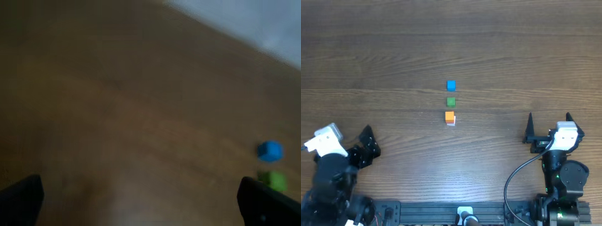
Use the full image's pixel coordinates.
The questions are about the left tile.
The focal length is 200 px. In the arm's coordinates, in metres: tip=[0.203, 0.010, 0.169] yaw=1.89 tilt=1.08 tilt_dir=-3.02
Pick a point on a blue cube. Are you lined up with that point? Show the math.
Blue cube: pixel (269, 150)
Where the gripper would land if lowered vertically: (92, 220)
Offset right in the image ≈ 0.283 m
Offset up in the image ≈ 0.128 m
Image right, in the arm's axes = (cos(yaw), sin(yaw)) = (cos(1.89), sin(1.89)) = (-0.314, 0.949)
Image up, in the arm's axes = (-sin(yaw), cos(yaw)) = (-0.949, -0.314)
Move = offset right * image right + offset up * image up = 0.283 * (-0.314, 0.949) + 0.128 * (-0.949, -0.314) = (-0.210, 0.228) m
Goal = tip + move = (0.203, 0.010) + (-0.210, 0.228) = (-0.007, 0.238) m
Length of the move = sqrt((-0.210)^2 + 0.228^2) = 0.310 m
Lined up (within 0.02 m)? 0.310 >= 0.02, so no
